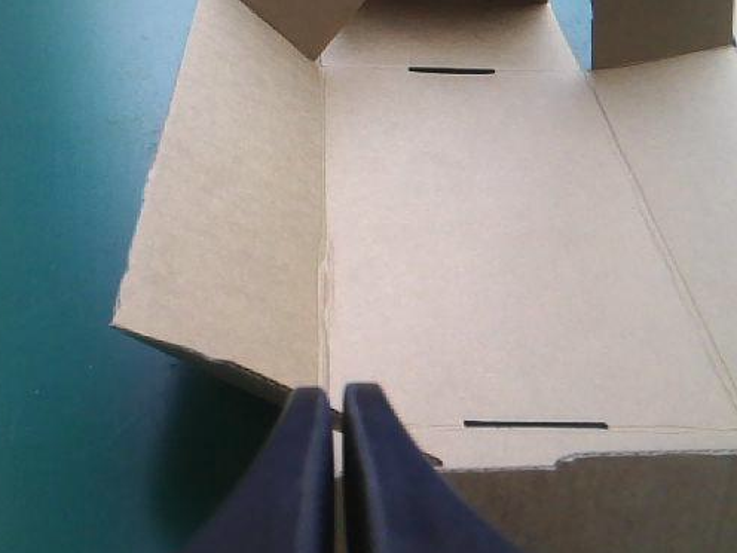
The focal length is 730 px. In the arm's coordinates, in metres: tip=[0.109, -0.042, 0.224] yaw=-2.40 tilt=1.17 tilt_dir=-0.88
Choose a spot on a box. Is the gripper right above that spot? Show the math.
Box: pixel (498, 237)
Where the gripper would land: below the picture
Offset right in the picture ≈ 0.107 m
Offset up in the picture ≈ 0.221 m
Picture right, in the arm's axes = (cos(yaw), sin(yaw)) = (cos(-2.40), sin(-2.40)) = (-0.737, -0.675)
Picture up, in the arm's axes = (-sin(yaw), cos(yaw)) = (0.675, -0.737)
Move = offset right × picture right + offset up × picture up = 0.107 × (-0.737, -0.675) + 0.221 × (0.675, -0.737) = (0.070, -0.235) m
Target = tip + move = (0.109, -0.042) + (0.070, -0.235) = (0.179, -0.277) m
Length of the move = √(0.070² + (-0.235)²) = 0.245 m
Lined up (within 0.02 m)? 0.245 ≥ 0.02, so no
